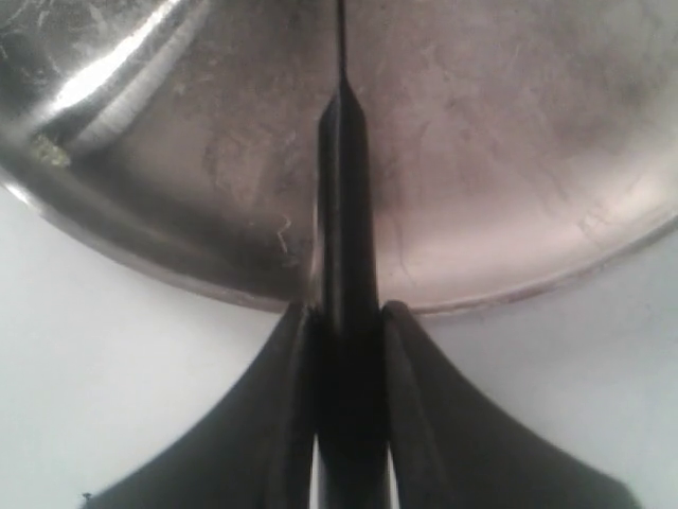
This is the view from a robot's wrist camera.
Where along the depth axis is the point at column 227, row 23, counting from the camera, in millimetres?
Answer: Around 133 millimetres
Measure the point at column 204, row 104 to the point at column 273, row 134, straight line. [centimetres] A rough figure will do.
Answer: Around 2 centimetres
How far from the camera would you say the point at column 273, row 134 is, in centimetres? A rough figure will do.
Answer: Around 14 centimetres
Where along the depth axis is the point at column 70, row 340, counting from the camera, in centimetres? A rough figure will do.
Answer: Around 14 centimetres
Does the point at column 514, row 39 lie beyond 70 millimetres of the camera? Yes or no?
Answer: Yes
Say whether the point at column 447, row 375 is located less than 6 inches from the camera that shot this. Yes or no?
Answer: Yes
